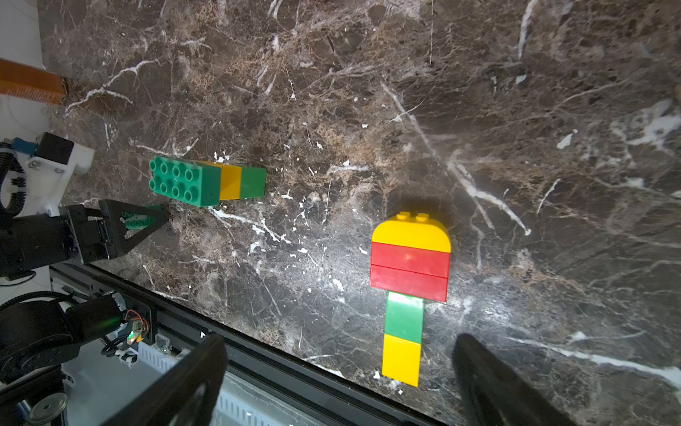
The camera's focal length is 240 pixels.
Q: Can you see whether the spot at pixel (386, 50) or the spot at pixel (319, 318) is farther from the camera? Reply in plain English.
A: It would be the spot at pixel (319, 318).
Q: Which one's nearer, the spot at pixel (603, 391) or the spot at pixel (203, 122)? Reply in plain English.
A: The spot at pixel (603, 391) is nearer the lens.
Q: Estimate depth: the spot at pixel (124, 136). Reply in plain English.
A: 39.4 centimetres or so.
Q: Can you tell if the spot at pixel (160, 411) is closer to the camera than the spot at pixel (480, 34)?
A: yes
